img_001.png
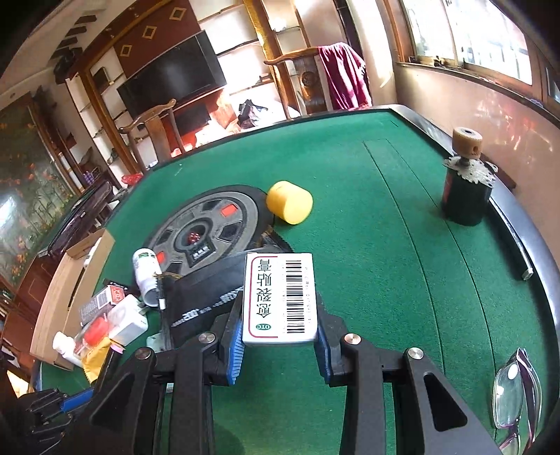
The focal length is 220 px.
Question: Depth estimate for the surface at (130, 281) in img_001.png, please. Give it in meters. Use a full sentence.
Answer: From the lens, the surface at (130, 281) in img_001.png is about 0.264 m away.

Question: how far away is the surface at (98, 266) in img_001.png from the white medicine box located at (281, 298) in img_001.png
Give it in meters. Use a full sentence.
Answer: The surface at (98, 266) in img_001.png lies at a distance from the white medicine box located at (281, 298) in img_001.png of about 0.405 m.

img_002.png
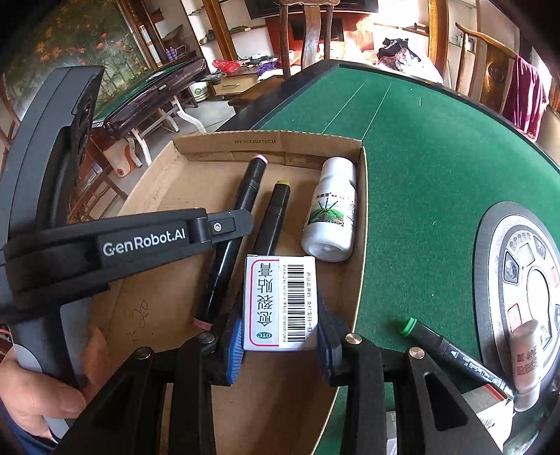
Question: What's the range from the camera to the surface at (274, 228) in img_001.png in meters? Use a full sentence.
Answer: The surface at (274, 228) in img_001.png lies at roughly 0.248 m from the camera.

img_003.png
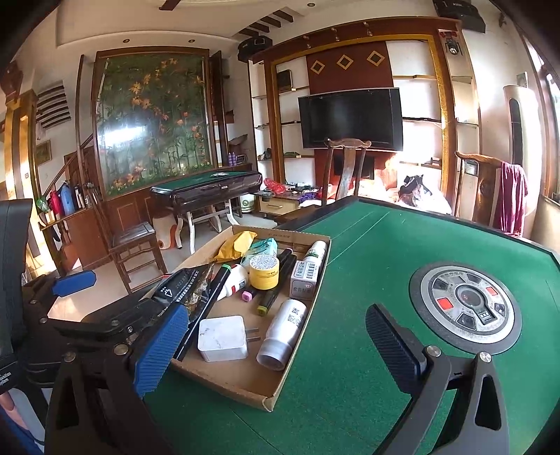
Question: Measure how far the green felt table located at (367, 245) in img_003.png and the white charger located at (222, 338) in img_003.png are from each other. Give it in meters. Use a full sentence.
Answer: In the real scene, the green felt table located at (367, 245) in img_003.png and the white charger located at (222, 338) in img_003.png are separated by 0.340 m, point to point.

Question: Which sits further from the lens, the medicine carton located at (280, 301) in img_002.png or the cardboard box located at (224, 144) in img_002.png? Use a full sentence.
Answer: Given the cardboard box located at (224, 144) in img_002.png and the medicine carton located at (280, 301) in img_002.png, the farther one from the lens is the cardboard box.

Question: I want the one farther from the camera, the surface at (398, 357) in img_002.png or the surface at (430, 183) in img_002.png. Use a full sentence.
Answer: Comparing how far the surface at (398, 357) in img_002.png and the surface at (430, 183) in img_002.png are from the camera, the farther is the surface at (430, 183) in img_002.png.

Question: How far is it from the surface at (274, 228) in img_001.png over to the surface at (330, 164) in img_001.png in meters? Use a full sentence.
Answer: The distance from the surface at (274, 228) in img_001.png to the surface at (330, 164) in img_001.png is 0.150 m.

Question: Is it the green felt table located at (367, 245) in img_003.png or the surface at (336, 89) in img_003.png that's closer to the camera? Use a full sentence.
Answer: Of the green felt table located at (367, 245) in img_003.png and the surface at (336, 89) in img_003.png, the shallower in depth is the green felt table located at (367, 245) in img_003.png.

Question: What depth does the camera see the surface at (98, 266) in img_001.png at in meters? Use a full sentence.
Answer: Measured from the camera, the surface at (98, 266) in img_001.png is 0.307 m away.

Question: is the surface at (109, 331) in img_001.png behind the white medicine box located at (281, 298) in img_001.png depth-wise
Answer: Yes.

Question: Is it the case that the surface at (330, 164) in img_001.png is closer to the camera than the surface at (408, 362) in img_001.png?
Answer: No.

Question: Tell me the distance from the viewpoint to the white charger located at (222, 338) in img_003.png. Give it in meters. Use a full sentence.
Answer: The white charger located at (222, 338) in img_003.png is at a depth of 0.196 m.

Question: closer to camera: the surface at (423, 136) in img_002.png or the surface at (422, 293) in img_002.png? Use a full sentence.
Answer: Depth-wise, of the surface at (423, 136) in img_002.png and the surface at (422, 293) in img_002.png, the nearer is the surface at (422, 293) in img_002.png.

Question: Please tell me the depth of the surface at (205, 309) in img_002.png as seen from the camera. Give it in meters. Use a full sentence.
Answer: The surface at (205, 309) in img_002.png appears at a camera distance of 0.130 m.

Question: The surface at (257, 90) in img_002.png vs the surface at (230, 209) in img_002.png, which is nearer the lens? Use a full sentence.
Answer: Between the surface at (257, 90) in img_002.png and the surface at (230, 209) in img_002.png, the one that comes first in depth is the surface at (230, 209) in img_002.png.

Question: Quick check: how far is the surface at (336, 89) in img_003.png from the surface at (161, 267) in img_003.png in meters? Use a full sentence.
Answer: In the real scene, the surface at (336, 89) in img_003.png and the surface at (161, 267) in img_003.png are separated by 2.601 m, point to point.

